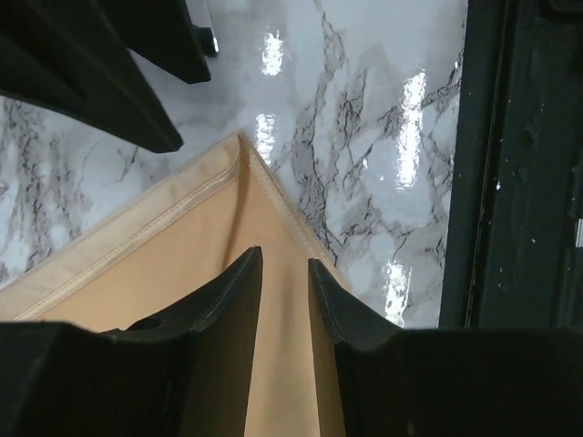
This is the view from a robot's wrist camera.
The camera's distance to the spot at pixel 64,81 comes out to 12.3 cm.
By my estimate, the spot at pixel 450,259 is 20.5 cm from the camera.
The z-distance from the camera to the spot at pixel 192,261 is 21.3 cm.
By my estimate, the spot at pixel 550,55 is 19.8 cm from the camera.
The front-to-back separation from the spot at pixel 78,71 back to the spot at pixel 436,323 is 8.7 cm.
